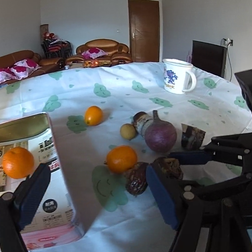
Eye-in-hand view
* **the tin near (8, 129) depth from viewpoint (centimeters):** 20.5
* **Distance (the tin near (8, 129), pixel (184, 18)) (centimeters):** 330.8
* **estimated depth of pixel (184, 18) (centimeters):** 229.7
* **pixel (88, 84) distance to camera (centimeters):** 41.9
